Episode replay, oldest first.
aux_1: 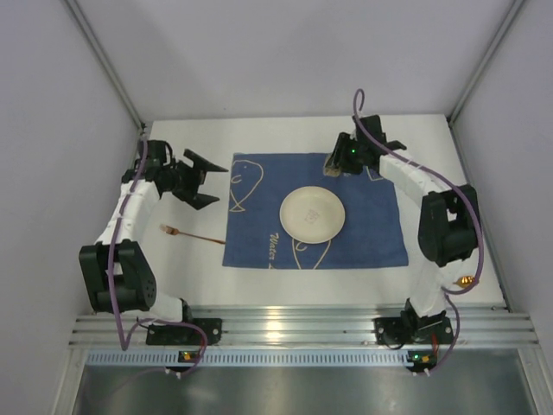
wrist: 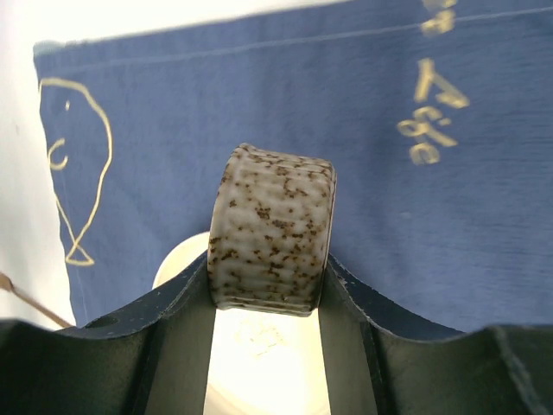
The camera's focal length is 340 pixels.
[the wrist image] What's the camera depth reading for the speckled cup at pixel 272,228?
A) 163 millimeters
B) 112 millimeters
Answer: B)
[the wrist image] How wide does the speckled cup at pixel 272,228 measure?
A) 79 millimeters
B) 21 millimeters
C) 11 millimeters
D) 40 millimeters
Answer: D)
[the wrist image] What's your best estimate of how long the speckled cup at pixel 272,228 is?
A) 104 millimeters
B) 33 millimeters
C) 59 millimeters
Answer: C)
